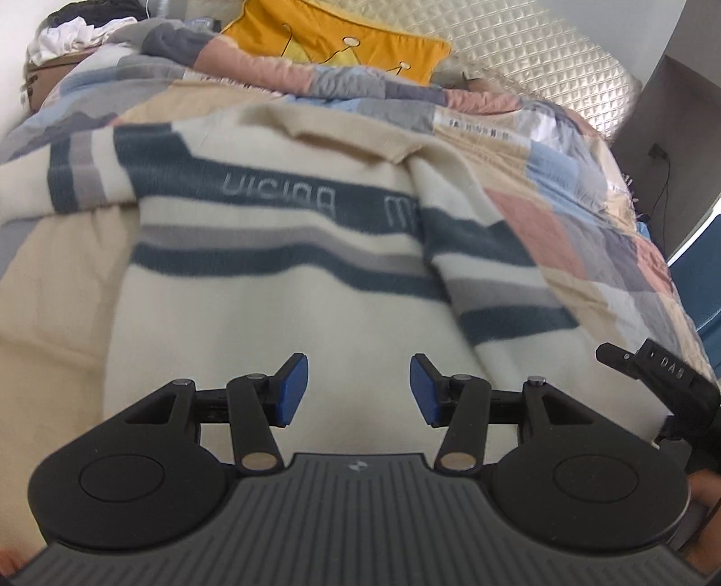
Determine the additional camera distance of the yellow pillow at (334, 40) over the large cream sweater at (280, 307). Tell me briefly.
Around 48 cm, I think.
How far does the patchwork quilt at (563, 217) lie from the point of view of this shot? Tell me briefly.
Maybe 62 cm.
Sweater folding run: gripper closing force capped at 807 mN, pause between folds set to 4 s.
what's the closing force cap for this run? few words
807 mN
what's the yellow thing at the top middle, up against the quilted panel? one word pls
Pillow
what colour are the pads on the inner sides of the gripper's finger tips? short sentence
The pads on the finger tips are blue.
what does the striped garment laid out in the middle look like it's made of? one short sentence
It looks like it's made of soft knit fabric.
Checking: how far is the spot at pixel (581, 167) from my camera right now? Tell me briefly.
74 cm, roughly.
